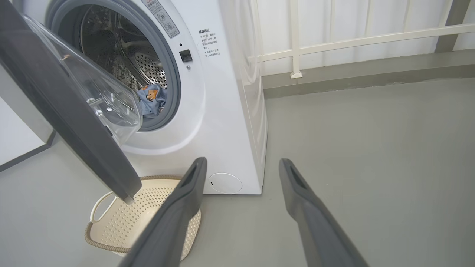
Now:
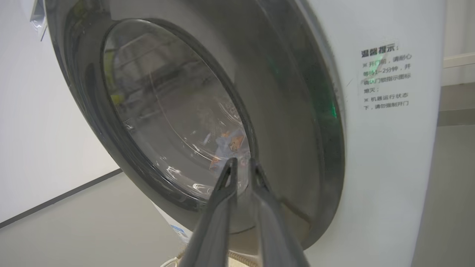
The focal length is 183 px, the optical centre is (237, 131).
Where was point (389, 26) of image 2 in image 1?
[209, 21]
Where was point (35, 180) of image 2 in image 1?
out of view
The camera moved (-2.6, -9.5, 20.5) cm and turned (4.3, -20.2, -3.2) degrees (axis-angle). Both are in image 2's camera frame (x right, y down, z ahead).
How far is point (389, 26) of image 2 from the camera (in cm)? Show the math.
In image 1: (209, 21)
Lens distortion: too large to triangulate
Depth ≈ 11.6 cm
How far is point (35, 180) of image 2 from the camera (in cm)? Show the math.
In image 1: out of view, so can't triangulate
Depth ≈ 104.0 cm
